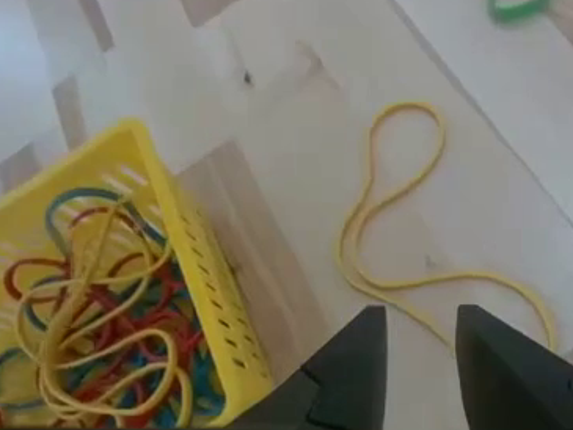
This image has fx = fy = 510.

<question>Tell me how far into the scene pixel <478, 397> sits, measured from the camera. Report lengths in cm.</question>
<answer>8.4</answer>
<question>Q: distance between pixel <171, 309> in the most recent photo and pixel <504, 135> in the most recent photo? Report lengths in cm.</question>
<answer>14.6</answer>
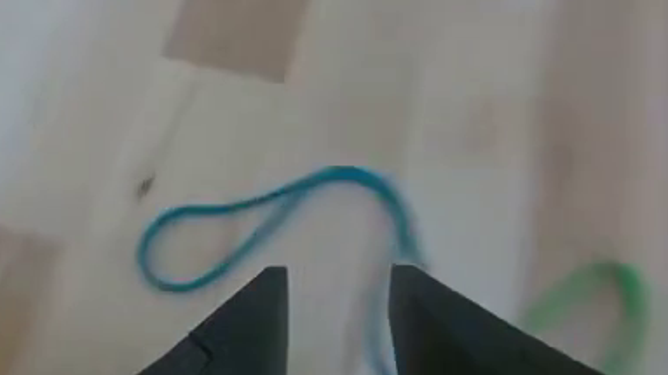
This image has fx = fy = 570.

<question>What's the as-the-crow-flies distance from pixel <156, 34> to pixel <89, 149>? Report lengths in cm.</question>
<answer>5.1</answer>
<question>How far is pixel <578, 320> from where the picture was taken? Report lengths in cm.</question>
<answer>17.4</answer>
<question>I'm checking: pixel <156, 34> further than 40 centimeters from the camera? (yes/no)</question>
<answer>No</answer>
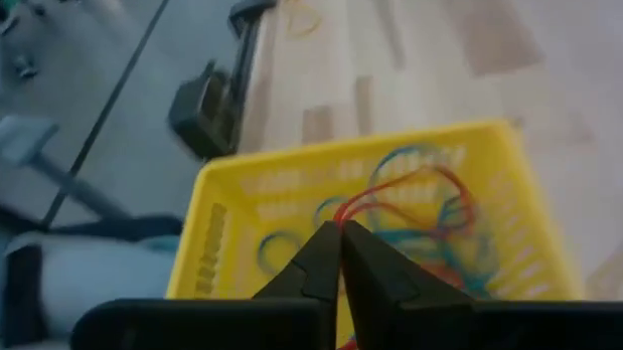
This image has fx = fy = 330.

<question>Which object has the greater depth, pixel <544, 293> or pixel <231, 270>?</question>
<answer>pixel <231, 270></answer>
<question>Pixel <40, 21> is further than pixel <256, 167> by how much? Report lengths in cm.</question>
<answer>305.7</answer>
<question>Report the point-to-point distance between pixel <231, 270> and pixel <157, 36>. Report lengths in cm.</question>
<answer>264.0</answer>
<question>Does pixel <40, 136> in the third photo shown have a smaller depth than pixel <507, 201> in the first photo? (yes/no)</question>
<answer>No</answer>
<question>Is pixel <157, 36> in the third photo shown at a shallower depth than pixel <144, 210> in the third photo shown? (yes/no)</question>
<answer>No</answer>
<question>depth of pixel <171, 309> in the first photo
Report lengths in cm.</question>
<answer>20.9</answer>
